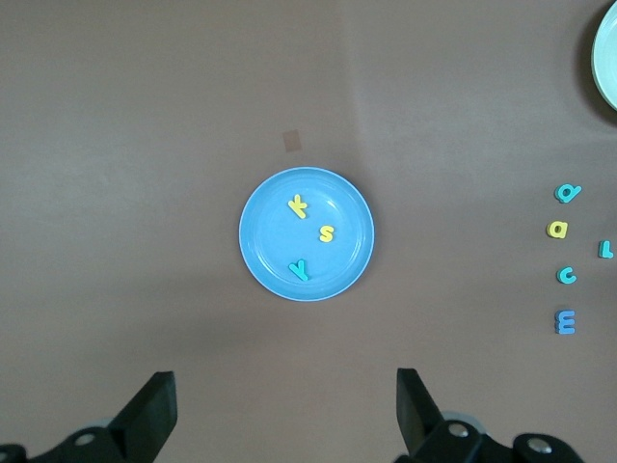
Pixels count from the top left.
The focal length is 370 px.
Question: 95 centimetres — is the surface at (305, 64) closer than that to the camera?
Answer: yes

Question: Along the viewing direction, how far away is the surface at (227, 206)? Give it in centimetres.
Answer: around 56.8 centimetres

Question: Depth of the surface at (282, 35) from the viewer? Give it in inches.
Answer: around 21.3 inches

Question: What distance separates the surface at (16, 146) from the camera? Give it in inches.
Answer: around 22.4 inches

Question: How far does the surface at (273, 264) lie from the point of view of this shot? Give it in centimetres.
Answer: around 56.8 centimetres

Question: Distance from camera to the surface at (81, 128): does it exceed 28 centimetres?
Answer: yes

